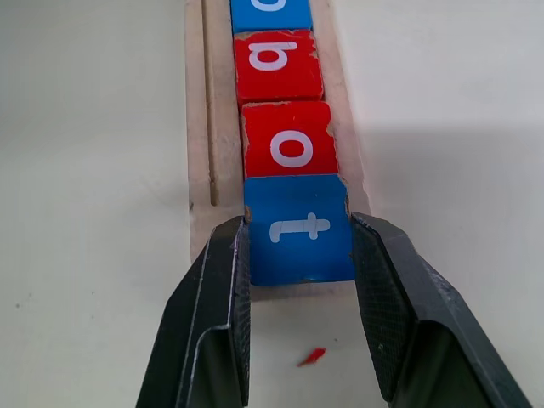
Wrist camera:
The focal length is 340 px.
Report the depth value at the wooden tray at (198, 135). Measure in m.
=> approximately 0.120m
